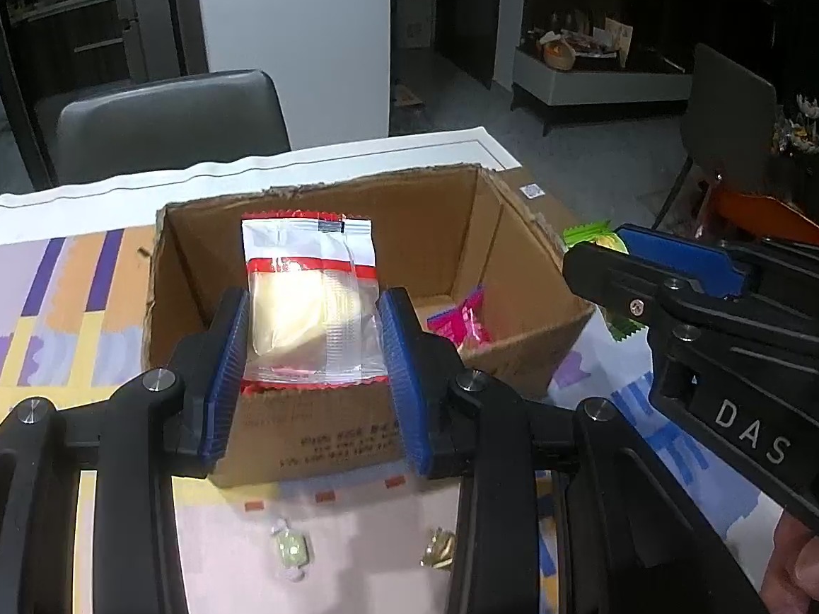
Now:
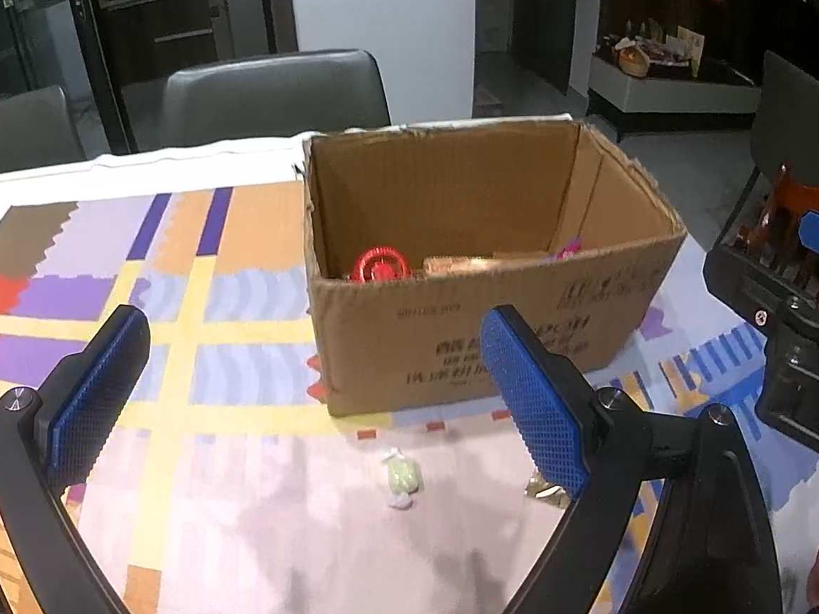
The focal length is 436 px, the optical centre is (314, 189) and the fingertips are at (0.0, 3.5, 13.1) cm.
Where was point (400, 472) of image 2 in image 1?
[289, 546]
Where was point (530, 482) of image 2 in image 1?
[426, 553]
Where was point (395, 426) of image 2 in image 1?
[282, 497]
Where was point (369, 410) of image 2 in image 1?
[255, 481]
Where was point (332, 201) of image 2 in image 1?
[197, 262]
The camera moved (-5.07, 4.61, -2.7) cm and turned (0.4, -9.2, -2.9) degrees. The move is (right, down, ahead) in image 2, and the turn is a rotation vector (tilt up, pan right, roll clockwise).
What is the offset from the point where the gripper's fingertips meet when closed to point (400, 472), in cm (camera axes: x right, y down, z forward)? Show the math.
Match in image 1: (289, 546)
Lens distortion: too large to triangulate
Depth ≈ 23.4 cm
Right of the camera ≈ 5.6 cm
Down from the camera ≈ 18.2 cm
Offset = (right, down, depth) − fingertips = (5.6, 18.2, 23.4) − (0.0, 3.5, 13.1) = (5.6, 14.7, 10.3) cm
If I closed now, would that point be between the fingertips? no
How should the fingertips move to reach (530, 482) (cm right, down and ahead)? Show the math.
Match in image 1: (426, 553)
Lens distortion: too large to triangulate
Depth ≈ 21.3 cm
Right of the camera ≈ 14.2 cm
Down from the camera ≈ 19.4 cm
Offset = (right, down, depth) − fingertips = (14.2, 19.4, 21.3) − (0.0, 3.5, 13.1) = (14.2, 15.9, 8.2) cm
If I closed now, would that point be between the fingertips? no
